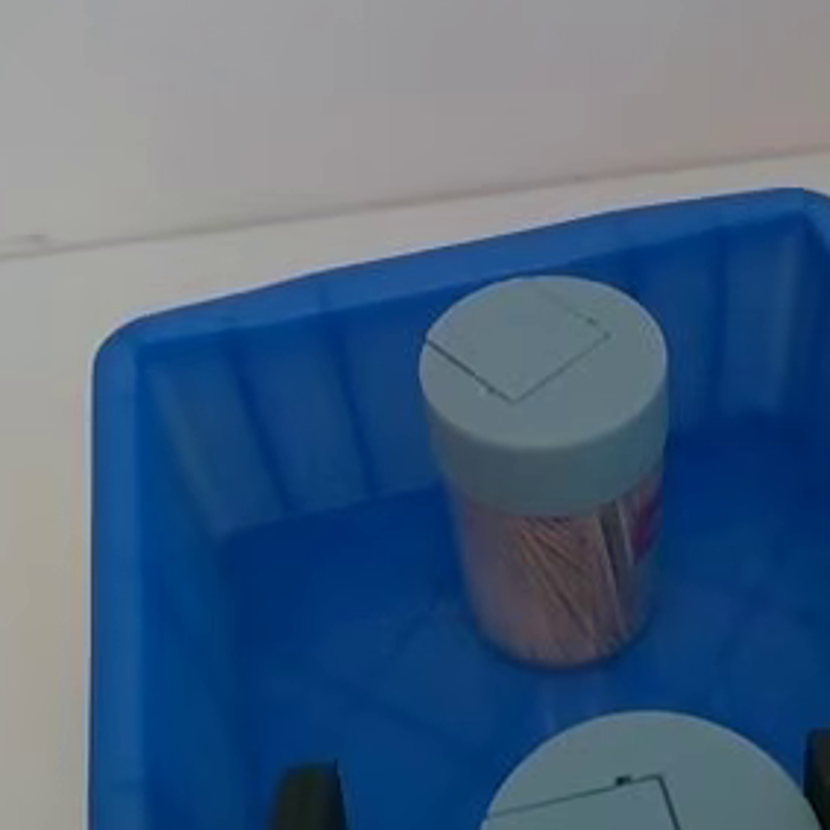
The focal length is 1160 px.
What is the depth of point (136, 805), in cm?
18.2
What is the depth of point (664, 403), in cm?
21.8
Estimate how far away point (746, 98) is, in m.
0.393
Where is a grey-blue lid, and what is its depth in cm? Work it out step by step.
Location: (544, 365)
Endpoints: (423, 395), (664, 395)
Size in pixels = 664 - 423 = 241 px
True size ≈ 4.4 cm
Depth = focal length · true size / size in pixels = 1160 · 4.4 / 241 = 21.2 cm
